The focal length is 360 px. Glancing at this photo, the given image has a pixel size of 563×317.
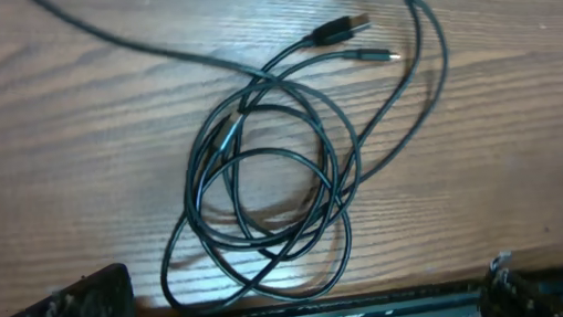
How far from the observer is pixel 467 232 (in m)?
0.313

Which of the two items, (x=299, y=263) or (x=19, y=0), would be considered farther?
(x=299, y=263)

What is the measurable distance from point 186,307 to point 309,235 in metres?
0.112

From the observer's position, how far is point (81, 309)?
0.078 meters

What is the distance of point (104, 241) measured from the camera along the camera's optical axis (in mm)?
271

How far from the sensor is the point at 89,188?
10.38 inches

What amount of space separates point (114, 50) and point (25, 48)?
0.053 m

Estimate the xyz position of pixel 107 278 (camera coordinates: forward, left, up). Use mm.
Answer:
(87, 40, -28)

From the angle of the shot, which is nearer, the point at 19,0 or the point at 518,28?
the point at 19,0

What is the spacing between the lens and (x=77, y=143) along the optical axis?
258 millimetres

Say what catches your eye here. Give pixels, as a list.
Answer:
- cables [244,104]

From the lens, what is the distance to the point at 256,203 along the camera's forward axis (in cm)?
28.2

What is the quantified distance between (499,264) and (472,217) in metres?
0.060

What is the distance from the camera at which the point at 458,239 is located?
313 mm

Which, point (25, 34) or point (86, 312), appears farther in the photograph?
point (25, 34)

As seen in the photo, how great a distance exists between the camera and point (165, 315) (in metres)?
0.286

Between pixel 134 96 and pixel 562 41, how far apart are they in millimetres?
356

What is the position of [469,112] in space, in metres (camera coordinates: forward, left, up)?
(0.294, -0.160, 0.040)
